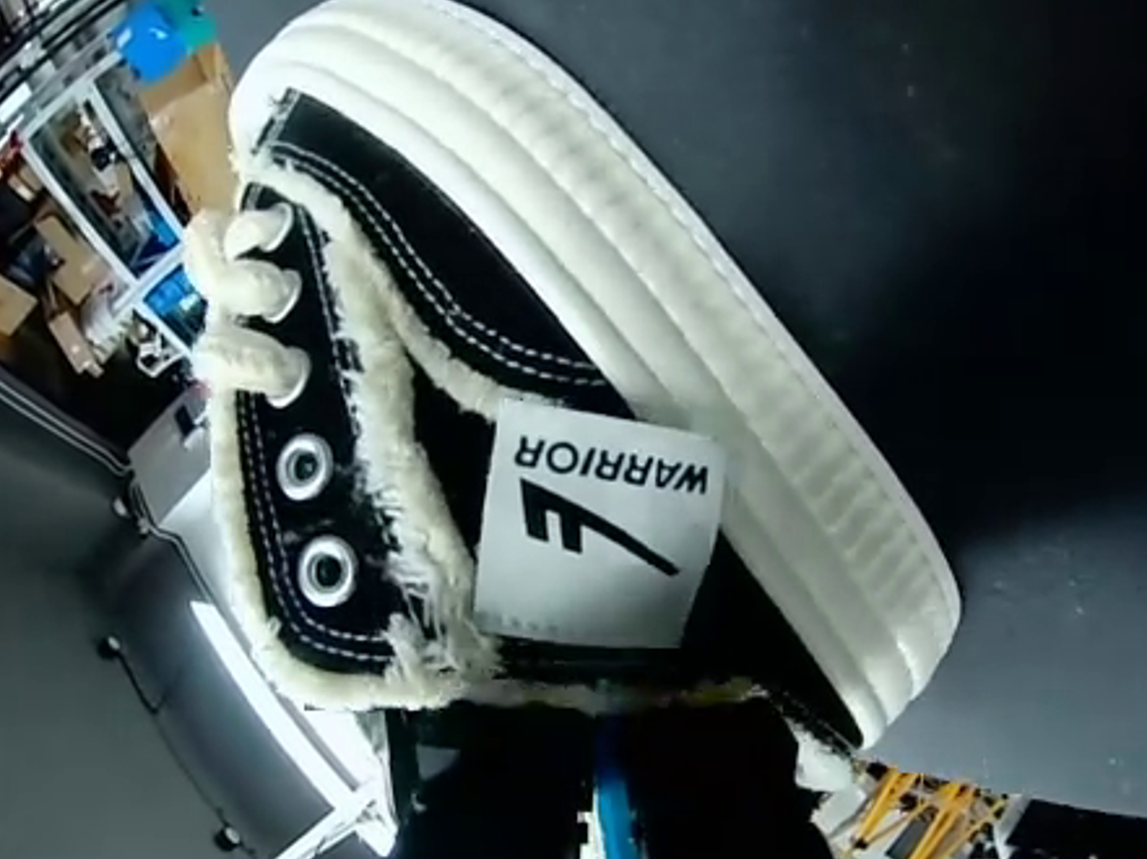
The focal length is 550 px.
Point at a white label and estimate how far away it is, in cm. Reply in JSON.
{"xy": [602, 508], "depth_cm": 7.7}
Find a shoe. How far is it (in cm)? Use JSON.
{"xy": [451, 243], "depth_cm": 8.9}
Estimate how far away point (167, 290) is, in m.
2.045
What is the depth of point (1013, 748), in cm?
11.7
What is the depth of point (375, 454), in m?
0.083
